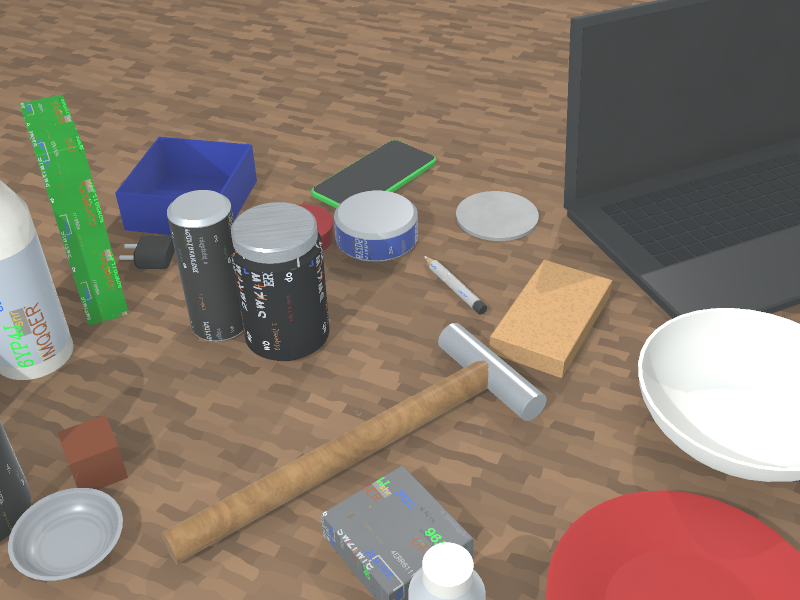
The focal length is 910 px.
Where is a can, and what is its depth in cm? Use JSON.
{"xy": [206, 263], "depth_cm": 76.7}
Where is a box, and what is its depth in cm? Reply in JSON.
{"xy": [75, 207], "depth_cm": 77.2}
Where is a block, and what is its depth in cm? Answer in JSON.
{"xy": [93, 454], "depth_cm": 68.0}
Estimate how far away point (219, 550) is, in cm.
65.8
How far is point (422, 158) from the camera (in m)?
1.05
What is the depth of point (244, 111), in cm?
116.2
